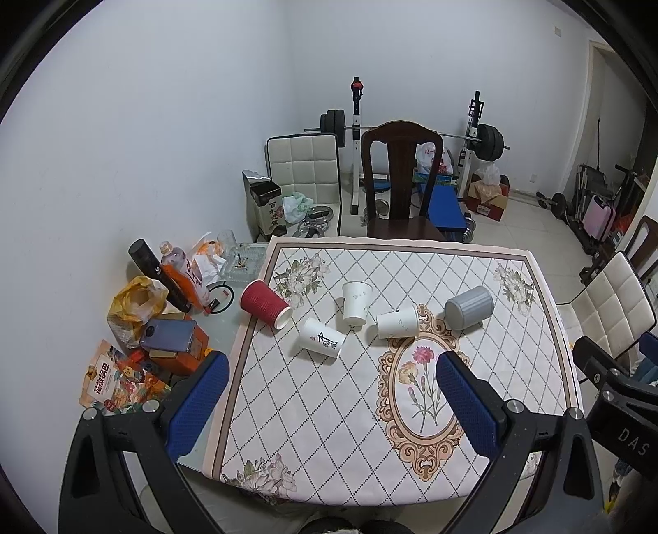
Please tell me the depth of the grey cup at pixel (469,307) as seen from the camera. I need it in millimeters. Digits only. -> 500
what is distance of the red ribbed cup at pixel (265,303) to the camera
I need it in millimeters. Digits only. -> 559
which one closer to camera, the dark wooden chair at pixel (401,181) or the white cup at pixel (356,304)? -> white cup
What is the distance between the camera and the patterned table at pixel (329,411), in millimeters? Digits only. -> 461
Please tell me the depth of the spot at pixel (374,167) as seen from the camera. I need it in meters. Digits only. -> 2.326
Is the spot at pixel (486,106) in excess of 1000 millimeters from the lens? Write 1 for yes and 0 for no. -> 1
